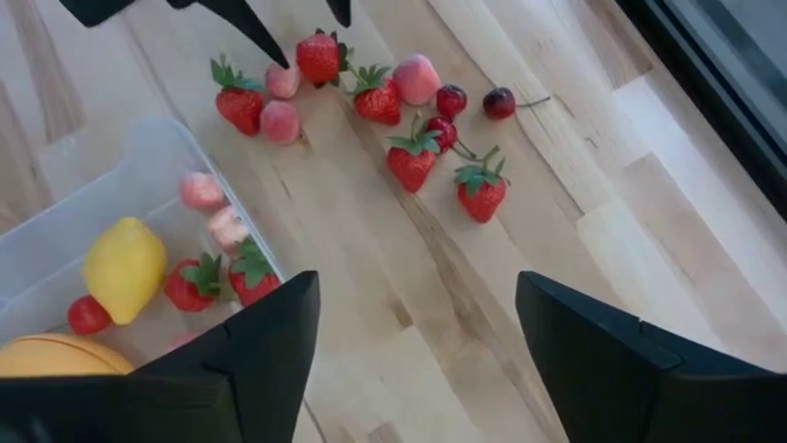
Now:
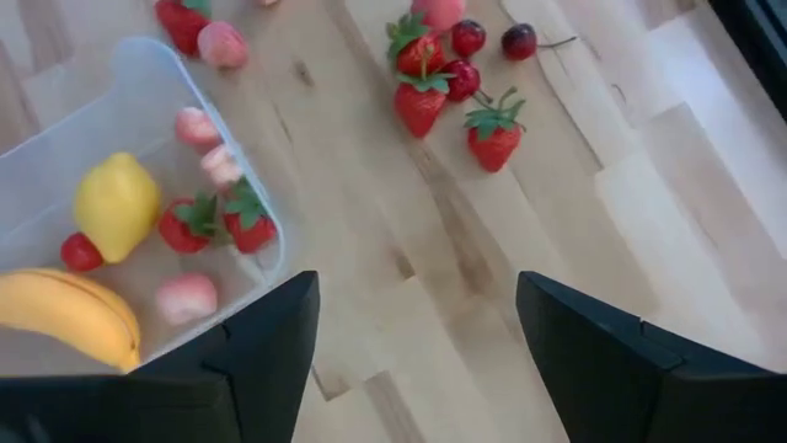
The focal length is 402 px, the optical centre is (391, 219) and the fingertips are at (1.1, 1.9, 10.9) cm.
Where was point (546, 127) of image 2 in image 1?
[528, 179]
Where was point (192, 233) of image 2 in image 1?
[198, 292]
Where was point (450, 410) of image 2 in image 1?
out of view
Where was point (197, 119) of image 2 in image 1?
[202, 184]
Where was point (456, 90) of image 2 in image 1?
[440, 145]
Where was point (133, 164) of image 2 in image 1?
[140, 227]
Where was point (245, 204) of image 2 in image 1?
[250, 263]
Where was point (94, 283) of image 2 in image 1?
[100, 346]
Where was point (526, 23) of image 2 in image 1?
[505, 87]
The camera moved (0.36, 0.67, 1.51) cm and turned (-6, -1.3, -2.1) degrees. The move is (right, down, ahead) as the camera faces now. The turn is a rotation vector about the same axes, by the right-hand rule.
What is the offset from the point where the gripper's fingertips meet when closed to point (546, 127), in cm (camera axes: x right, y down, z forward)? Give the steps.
In image 1: (528, 179)
Lens distortion: small
With the camera's turn undone = (528, 179) rotated by (6, 1.3, 2.1) degrees = (543, 141)
Shift in y = 141 - 127 = 14 px
Pixels from centre = 141 - 219 = -78 px
Depth = (focal length · move down - pixels from centre · move ahead) / shift = (402 · 0.67 - (-78) · 1.51) / 14 = (269.34 - (-117.78)) / 14 = 387.12 / 14 = 27.7 cm
Right of the camera = (x - centre x) · depth / focal length = (546 - 391) · 27.7 / 402 = 10.7 cm
Down from the camera = (y - centre y) · depth / focal length = (127 - 219) · 27.7 / 402 = -6.3 cm
From the fingertips = (right, down, depth) - fingertips = (10.7, -6.3, 27.7) - (1.1, 1.9, 10.9) = (9.6, -8.2, 16.8) cm
Between the fingers? no
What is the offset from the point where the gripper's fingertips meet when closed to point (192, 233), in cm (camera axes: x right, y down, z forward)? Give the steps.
In image 1: (198, 292)
Lens distortion: small
With the camera's turn undone = (198, 292) rotated by (6, 1.3, 2.1) degrees = (210, 242)
Shift in x = 210 - 192 = 18 px
Pixels from centre = 210 - 391 = -181 px
Depth = (focal length · move right - pixels from centre · move ahead) / shift = (402 · 0.36 - (-181) · 1.51) / 18 = (144.72 - (-273.31)) / 18 = 418.03 / 18 = 23.2 cm
Right of the camera = (x - centre x) · depth / focal length = (192 - 391) · 23.2 / 402 = -11.5 cm
Down from the camera = (y - centre y) · depth / focal length = (233 - 219) · 23.2 / 402 = 0.8 cm
From the fingertips = (right, down, depth) - fingertips = (-11.5, 0.8, 23.2) - (1.1, 1.9, 10.9) = (-12.6, -1.1, 12.3) cm
Between the fingers? no
